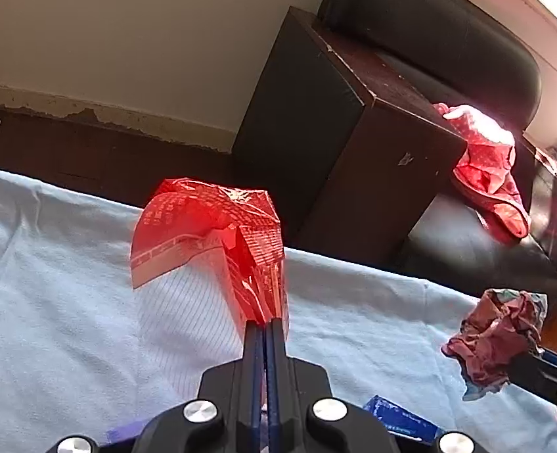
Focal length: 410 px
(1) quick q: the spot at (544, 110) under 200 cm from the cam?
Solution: Yep
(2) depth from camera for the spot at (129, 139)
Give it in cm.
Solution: 118.5
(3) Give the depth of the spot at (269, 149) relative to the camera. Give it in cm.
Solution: 89.1
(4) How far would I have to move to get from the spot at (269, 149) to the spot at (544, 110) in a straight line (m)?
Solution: 1.338
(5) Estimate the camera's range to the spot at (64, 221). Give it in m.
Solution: 0.221
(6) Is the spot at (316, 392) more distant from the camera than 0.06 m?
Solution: Yep
